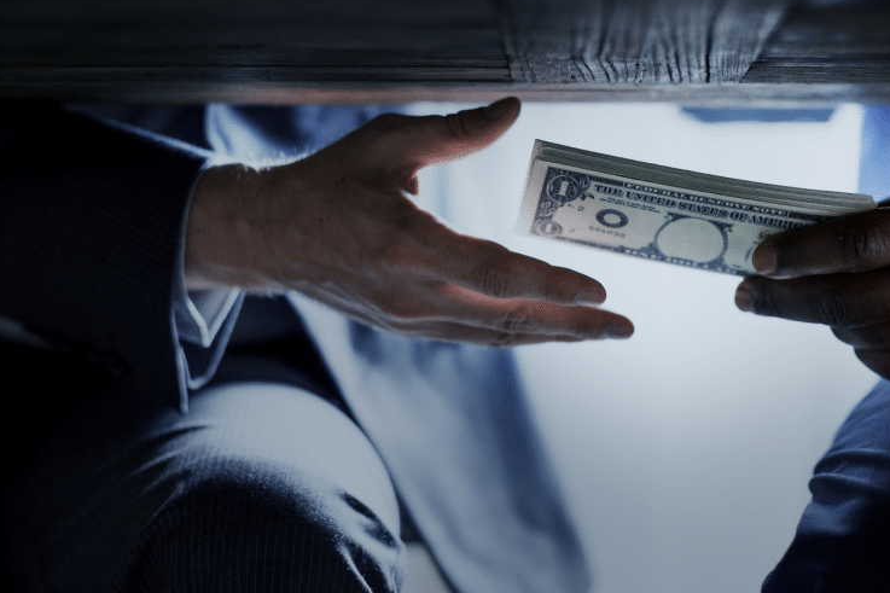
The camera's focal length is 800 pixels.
- depth separation the money seen at (664, 209) to the spot at pixel (703, 329): 12 centimeters
- the spot at pixel (432, 498) distance to camera: 46 centimeters
- the spot at pixel (313, 338) depth estimate: 46 centimeters
- viewer distance to the spot at pixel (162, 359): 37 centimeters
- d(the spot at pixel (162, 359), the money seen at (664, 209)): 23 centimeters
